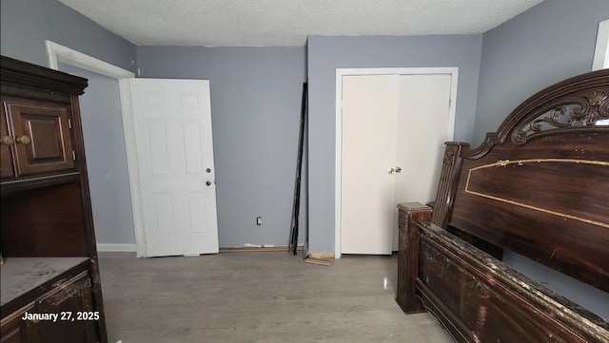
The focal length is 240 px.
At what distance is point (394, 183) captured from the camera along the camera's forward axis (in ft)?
8.40

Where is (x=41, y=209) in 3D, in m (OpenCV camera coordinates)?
(-1.19, 0.17, 1.07)

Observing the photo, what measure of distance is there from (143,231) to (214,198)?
860 millimetres

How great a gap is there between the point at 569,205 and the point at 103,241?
4013 mm

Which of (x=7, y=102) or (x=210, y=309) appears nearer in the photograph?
(x=7, y=102)

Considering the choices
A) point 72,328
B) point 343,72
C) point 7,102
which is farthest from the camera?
point 343,72

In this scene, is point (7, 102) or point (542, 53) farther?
point (542, 53)

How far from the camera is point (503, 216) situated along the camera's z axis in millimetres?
1446

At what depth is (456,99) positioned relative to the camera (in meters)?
2.42

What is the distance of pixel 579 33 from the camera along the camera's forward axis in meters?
1.55

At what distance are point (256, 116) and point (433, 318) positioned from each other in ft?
8.13

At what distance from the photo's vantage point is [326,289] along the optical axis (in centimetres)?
209

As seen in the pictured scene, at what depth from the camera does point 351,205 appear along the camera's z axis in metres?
2.59

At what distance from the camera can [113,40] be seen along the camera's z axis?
7.20 feet

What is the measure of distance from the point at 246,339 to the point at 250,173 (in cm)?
165

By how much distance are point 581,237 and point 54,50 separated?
10.2ft

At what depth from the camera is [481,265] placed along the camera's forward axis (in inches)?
45.2

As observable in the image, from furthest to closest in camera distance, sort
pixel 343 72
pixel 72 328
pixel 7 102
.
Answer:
pixel 343 72
pixel 72 328
pixel 7 102

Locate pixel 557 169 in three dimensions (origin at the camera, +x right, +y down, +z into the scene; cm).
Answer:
(131, -1, 122)

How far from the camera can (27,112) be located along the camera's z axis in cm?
95

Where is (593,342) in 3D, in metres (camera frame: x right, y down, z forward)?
(0.93, 0.55, 0.76)

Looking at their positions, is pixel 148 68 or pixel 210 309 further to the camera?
pixel 148 68

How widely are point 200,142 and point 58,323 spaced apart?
1.76 m
